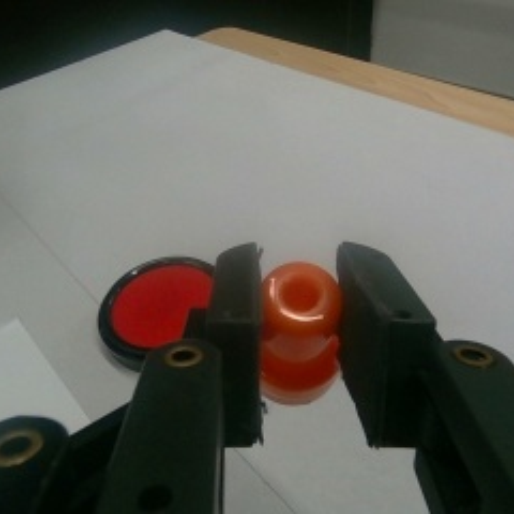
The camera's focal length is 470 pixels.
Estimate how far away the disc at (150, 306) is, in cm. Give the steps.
True span ≈ 6.5 cm
Edges: (103, 341), (208, 266)
Apparent span = √((208 - 103)² + (341 - 266)²) = 129 px
Depth = focal length · true span / apparent span = 470 · 6.5 / 129 = 23.7 cm
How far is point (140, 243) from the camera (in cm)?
29.4
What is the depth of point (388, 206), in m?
0.30
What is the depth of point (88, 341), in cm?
23.9
